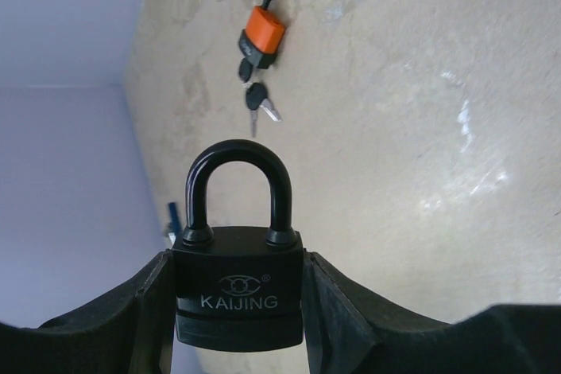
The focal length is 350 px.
(1) If you set aside whichever of the padlock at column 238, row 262 and the key at column 257, row 99 is farther from the camera, is the padlock what remains?
Solution: yes
(2) Using a heat-style depth colormap where near is light and far is dark, would the key at column 257, row 99 or the padlock be the lighter patch? Answer the padlock or the key at column 257, row 99.
Solution: the padlock
